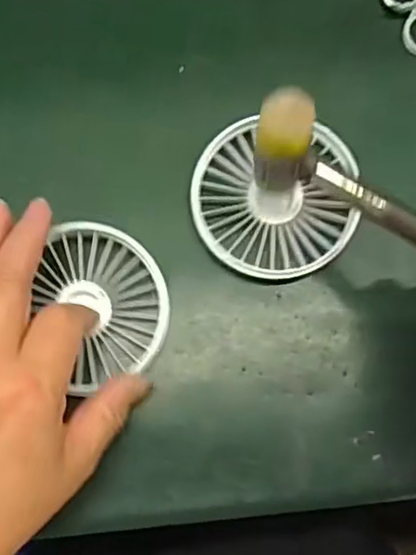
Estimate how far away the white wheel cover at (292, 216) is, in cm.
33.3
